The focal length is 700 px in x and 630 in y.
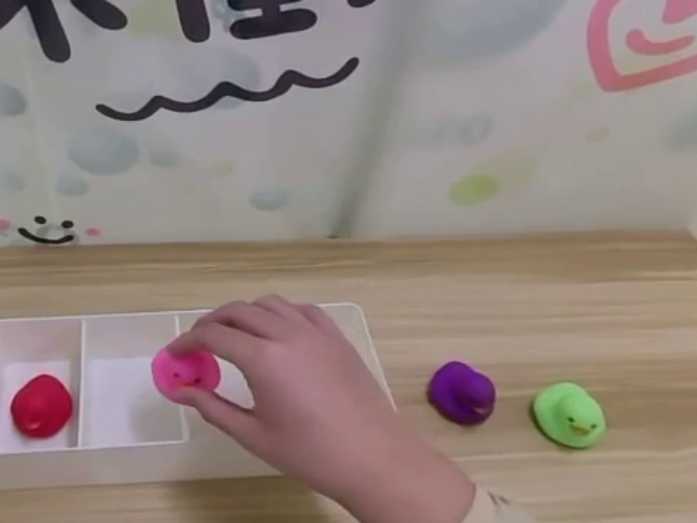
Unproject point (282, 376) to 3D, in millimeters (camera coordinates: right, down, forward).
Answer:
(-36, 68, 397)

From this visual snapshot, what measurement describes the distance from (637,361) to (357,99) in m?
0.345

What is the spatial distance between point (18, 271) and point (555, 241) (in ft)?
1.753

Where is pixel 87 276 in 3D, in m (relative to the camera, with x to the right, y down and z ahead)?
(-0.241, 0.020, 0.639)

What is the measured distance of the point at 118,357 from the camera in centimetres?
57.1

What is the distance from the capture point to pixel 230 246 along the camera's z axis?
2.318ft

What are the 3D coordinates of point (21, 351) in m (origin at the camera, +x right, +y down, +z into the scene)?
(-0.264, 0.086, 0.550)

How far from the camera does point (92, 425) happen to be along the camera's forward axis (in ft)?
1.775

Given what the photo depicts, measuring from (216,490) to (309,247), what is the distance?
276 millimetres

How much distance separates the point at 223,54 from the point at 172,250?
0.856ft

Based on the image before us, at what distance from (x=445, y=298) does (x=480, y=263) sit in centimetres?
7.1

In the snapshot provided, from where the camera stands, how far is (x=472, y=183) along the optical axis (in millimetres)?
715

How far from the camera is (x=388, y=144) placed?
0.630 meters

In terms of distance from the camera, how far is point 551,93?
2.086 feet

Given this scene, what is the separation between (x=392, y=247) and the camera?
29.42 inches

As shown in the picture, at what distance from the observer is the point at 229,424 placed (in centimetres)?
42.4

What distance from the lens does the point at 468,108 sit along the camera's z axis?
62.8 cm
